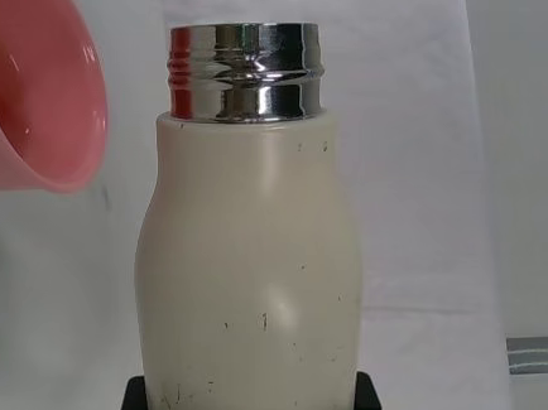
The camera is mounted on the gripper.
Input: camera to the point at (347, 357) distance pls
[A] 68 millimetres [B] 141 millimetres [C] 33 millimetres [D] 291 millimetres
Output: B
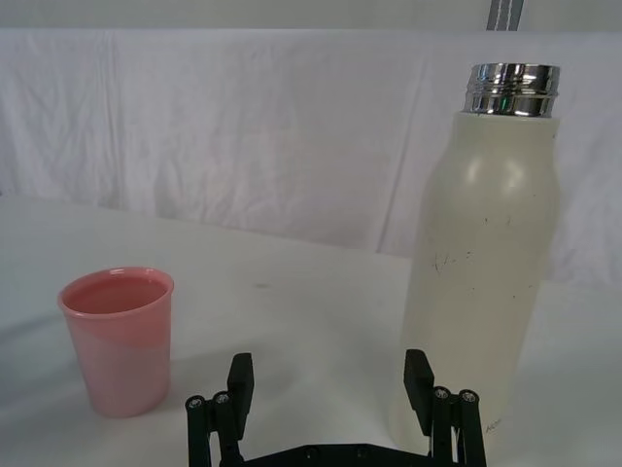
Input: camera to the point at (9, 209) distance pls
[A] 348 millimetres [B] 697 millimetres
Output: B
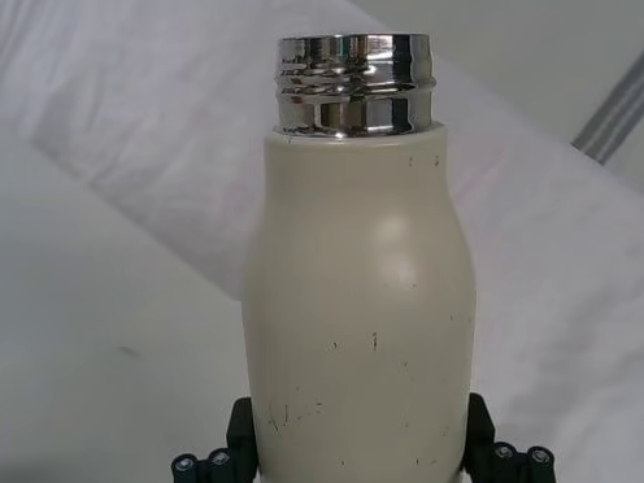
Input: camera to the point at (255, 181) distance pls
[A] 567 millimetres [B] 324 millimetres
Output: A
